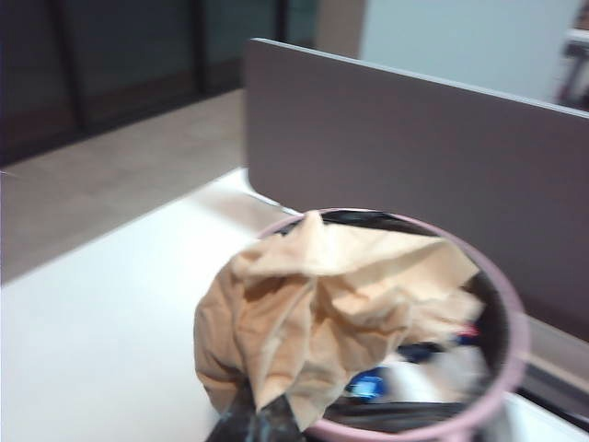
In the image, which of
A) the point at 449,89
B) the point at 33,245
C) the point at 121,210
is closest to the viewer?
the point at 449,89

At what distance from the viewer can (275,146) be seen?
82.6cm

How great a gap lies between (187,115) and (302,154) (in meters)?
2.790

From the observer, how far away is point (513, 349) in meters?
0.316

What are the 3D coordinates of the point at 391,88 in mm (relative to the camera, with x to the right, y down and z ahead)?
(138, -196, 629)

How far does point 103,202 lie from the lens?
7.410ft

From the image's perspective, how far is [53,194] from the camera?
229.7 cm

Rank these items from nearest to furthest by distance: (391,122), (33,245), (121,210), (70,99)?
(391,122) < (33,245) < (121,210) < (70,99)

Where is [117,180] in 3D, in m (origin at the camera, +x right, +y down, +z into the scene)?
(-1.069, -0.232, 2.461)

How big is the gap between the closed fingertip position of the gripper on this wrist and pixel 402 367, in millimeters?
244

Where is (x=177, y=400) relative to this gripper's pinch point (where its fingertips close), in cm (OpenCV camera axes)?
(-15.2, 19.9, 45.5)

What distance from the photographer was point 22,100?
254.1cm

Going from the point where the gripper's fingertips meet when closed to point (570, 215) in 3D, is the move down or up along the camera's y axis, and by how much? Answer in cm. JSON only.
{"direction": "up", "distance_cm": 4.2}

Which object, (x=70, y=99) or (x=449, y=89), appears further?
(x=70, y=99)

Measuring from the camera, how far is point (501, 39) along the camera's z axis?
5.733ft

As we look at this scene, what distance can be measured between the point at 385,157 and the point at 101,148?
257.8 centimetres

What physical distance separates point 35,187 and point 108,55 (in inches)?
42.24

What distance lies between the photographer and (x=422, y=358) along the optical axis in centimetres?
32.3

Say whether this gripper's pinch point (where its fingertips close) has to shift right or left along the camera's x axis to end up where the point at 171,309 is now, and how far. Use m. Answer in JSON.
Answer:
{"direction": "left", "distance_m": 0.198}

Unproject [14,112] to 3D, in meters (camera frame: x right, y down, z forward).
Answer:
(-1.723, -0.645, 2.530)

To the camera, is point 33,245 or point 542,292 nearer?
point 542,292

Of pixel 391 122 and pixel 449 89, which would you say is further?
pixel 391 122

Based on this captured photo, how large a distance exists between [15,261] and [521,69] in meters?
2.358

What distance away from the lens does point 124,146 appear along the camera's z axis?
9.230 ft

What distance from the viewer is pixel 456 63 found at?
70.98 inches

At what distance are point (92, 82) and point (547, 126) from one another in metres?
2.983

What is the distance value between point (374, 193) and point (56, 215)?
195.6 cm
